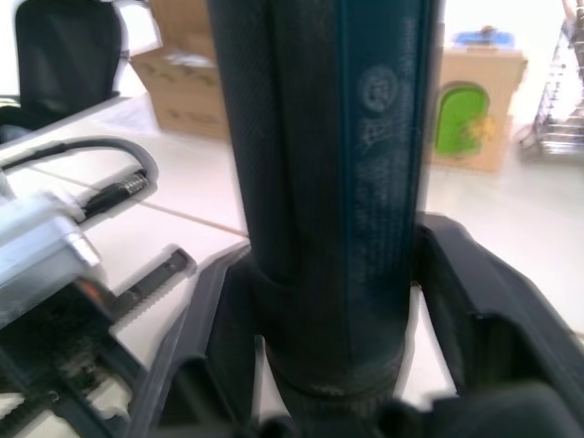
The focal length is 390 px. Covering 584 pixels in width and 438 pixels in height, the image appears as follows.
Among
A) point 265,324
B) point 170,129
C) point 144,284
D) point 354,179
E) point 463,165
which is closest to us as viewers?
point 354,179

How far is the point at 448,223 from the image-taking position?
0.264 feet

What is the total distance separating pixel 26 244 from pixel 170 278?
0.086 m

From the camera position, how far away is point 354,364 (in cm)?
8.1

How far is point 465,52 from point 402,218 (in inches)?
14.51

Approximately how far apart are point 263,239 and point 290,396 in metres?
0.045

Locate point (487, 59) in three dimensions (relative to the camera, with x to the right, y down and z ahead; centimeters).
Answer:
(18.5, -15.1, 36.2)

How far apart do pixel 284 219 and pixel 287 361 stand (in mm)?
37

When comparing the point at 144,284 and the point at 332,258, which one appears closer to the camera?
the point at 332,258

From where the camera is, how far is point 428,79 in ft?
0.199

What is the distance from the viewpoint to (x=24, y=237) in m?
0.111

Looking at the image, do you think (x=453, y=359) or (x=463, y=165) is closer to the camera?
(x=453, y=359)

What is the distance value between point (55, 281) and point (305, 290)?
3.45 inches

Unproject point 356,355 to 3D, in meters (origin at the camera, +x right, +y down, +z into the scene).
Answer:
(0.013, 0.028, 0.080)

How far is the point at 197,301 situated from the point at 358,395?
4.2 cm

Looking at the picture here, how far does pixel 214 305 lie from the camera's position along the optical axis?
6.9 centimetres

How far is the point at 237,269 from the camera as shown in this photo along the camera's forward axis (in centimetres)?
8.1

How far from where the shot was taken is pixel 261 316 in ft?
0.274

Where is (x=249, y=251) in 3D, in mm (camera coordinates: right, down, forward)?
(-9, 7, 85)

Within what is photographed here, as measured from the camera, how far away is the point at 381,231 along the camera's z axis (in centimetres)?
6.7

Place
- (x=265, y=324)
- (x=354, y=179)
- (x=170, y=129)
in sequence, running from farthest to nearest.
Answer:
1. (x=170, y=129)
2. (x=265, y=324)
3. (x=354, y=179)

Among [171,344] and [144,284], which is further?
[144,284]

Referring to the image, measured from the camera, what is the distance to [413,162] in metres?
0.064
